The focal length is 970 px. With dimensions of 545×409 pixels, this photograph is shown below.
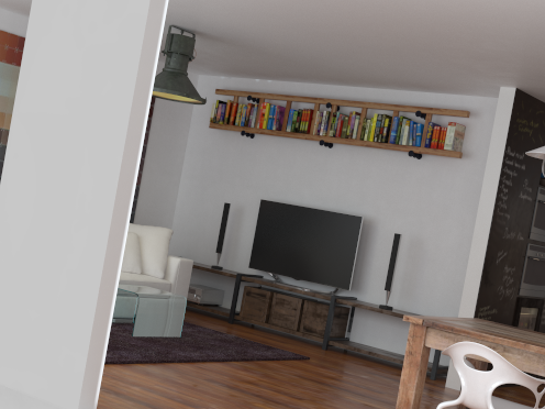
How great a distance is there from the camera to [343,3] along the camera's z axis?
6050 mm

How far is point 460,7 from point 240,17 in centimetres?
200

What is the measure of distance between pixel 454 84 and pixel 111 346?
3636mm

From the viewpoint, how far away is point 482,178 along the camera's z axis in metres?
8.58

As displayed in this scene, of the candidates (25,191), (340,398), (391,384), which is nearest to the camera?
(25,191)

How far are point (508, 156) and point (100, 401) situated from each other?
422 centimetres

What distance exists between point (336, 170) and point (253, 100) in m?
1.28

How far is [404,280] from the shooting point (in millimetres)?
8929

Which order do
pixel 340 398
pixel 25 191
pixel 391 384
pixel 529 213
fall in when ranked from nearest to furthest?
pixel 25 191, pixel 340 398, pixel 391 384, pixel 529 213

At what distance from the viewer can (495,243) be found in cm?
800

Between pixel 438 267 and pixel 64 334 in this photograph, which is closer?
pixel 64 334

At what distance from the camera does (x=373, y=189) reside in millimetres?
9255

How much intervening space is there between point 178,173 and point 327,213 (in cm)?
216

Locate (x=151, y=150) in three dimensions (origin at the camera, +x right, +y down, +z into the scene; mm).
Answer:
(-1284, -573, 10358)

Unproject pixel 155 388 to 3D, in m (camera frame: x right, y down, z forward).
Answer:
(-0.70, 1.10, 5.82)

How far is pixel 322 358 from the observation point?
832 centimetres

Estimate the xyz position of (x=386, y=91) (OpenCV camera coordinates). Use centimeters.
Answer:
(108, -107, 929)

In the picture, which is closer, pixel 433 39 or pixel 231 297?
pixel 433 39

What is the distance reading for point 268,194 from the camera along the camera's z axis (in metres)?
10.0

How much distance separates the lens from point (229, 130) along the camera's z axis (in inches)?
403

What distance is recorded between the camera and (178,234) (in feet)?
35.1

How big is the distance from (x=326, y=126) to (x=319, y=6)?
328cm
